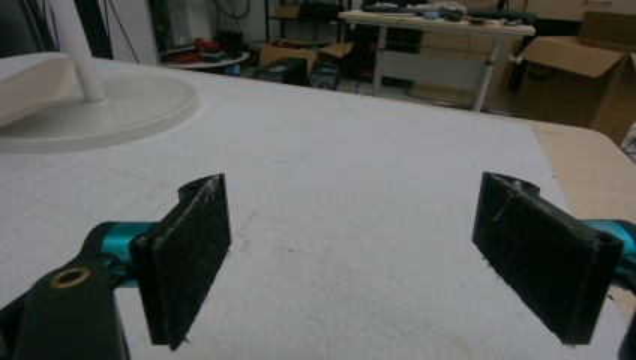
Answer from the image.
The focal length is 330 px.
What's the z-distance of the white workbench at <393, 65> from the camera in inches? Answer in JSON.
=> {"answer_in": 75.7}
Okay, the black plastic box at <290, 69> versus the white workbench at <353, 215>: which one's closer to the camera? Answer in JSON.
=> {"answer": "white workbench"}
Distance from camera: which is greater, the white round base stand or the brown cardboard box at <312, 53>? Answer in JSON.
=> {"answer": "brown cardboard box"}
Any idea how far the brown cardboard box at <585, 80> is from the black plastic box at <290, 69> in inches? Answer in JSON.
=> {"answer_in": 59.7}
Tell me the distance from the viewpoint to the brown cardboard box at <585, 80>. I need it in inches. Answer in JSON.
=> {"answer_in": 64.8}
